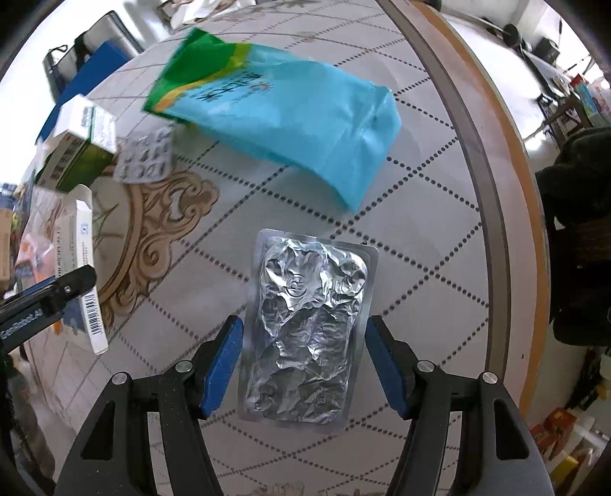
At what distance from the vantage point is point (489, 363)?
4.97 inches

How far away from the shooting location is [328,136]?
122 millimetres

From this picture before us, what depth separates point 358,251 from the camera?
0.12 metres

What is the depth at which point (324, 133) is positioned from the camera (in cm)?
12.2

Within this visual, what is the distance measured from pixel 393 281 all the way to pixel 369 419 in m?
0.10

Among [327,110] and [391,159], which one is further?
[391,159]

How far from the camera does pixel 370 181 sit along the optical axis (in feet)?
0.45

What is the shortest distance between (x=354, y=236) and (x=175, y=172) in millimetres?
155

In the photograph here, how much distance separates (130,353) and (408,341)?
242 millimetres

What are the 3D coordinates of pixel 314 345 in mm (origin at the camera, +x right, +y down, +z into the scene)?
(4, 43, 111)

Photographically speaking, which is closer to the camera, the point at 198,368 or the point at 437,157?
the point at 198,368

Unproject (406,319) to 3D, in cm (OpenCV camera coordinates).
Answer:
(6.5, 3.9, 13.8)

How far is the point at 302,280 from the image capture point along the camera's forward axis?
113 millimetres

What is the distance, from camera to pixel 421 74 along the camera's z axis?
0.14 metres

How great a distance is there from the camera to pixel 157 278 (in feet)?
0.54

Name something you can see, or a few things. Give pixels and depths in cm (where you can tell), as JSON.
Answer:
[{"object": "green box", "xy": [80, 149]}, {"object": "blister pack", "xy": [145, 156], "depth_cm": 17.6}, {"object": "crumpled foil blister sheet", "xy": [305, 327], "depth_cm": 11.2}, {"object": "bag", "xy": [282, 118], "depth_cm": 12.2}, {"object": "round table", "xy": [401, 237], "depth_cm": 14.2}]

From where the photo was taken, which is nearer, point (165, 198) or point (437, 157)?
point (437, 157)

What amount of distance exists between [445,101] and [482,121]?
3.8 centimetres
